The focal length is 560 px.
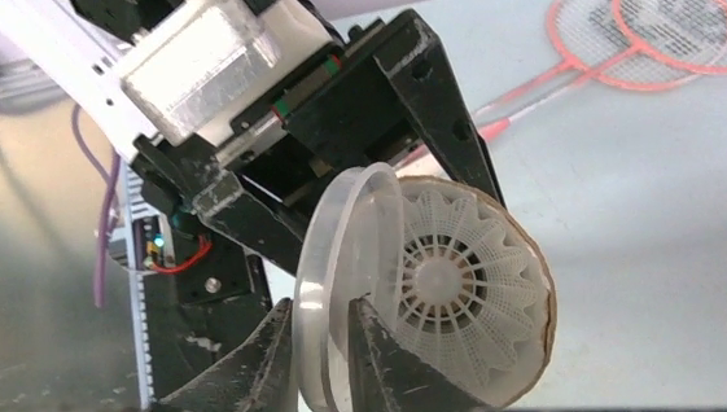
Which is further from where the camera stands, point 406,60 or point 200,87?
point 406,60

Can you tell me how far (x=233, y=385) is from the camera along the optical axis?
3.36 inches

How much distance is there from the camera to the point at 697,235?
1.924ft

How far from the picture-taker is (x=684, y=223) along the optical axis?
1.948 ft

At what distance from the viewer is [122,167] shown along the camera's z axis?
2.042 ft

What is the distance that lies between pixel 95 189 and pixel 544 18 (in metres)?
0.599

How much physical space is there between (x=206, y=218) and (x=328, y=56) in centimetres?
7.3

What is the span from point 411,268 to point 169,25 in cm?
9.8

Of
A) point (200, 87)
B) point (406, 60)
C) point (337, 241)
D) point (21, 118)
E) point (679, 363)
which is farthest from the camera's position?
point (21, 118)

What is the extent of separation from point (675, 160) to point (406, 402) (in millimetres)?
655

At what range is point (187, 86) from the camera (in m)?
0.150

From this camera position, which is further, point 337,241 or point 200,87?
point 200,87

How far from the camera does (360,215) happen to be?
14.5 centimetres

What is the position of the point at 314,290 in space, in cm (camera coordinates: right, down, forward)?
(-1.1, 1.9, 12.4)

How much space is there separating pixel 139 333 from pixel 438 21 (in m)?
0.537

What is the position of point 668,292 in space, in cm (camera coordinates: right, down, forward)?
(29.2, 8.4, 55.2)

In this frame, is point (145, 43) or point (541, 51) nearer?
point (145, 43)

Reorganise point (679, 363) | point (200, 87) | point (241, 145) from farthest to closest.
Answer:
point (679, 363) → point (241, 145) → point (200, 87)

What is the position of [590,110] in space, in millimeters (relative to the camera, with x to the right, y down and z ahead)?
(260, -109, 672)

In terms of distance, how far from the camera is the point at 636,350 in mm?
520

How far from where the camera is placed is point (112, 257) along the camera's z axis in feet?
1.846

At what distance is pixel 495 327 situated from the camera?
0.164 meters

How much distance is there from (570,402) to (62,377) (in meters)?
0.463
